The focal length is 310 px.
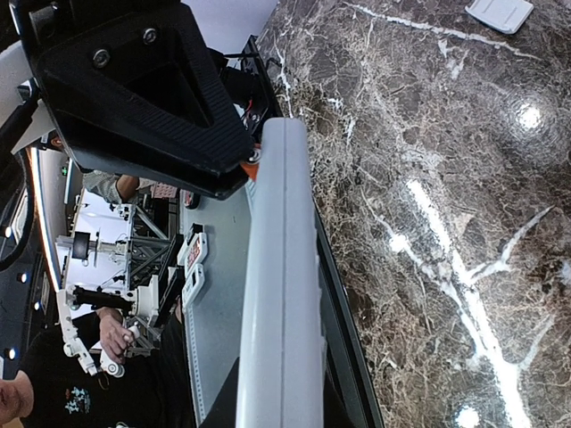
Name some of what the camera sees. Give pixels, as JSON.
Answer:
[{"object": "small white plate", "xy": [500, 11]}]

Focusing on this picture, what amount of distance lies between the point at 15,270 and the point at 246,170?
5690 millimetres

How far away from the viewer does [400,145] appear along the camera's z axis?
235 mm

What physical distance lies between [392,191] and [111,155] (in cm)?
20.6

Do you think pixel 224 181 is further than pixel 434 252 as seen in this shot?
No

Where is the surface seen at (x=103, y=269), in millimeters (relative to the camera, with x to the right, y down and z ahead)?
(-1975, 623, 3052)

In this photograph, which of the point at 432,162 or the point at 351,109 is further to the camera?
the point at 351,109

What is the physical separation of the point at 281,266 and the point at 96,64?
3.79 inches

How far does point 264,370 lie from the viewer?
0.172 feet

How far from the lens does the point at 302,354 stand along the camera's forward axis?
5.5cm

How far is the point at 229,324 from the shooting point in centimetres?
46.7

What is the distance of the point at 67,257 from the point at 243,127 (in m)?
3.795

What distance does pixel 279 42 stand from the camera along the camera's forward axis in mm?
480

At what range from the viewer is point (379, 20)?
268 millimetres

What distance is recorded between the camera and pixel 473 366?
0.149 m

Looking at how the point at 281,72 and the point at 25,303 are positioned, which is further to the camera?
the point at 25,303

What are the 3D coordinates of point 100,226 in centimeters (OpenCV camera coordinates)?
(-215.6, 14.8, 330.9)

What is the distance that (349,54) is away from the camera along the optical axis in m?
0.308
